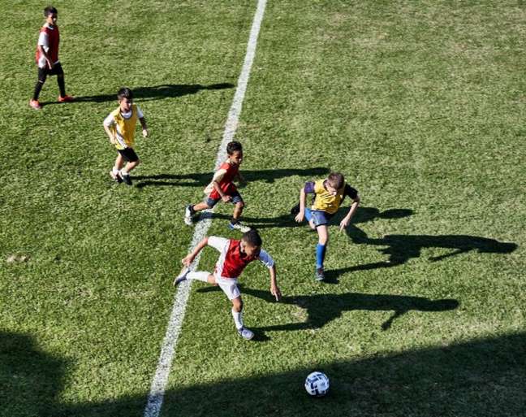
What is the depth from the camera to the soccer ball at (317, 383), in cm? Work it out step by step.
Edges: (304, 384), (330, 384)
Physical span across the view ≈ 30.2 cm
Span in the image = 330 - 304 = 26 px
Focal length ≈ 1320 px
Depth = focal length × physical span / span in the image = 1320 × 30.2 / 26 = 1533.2 cm
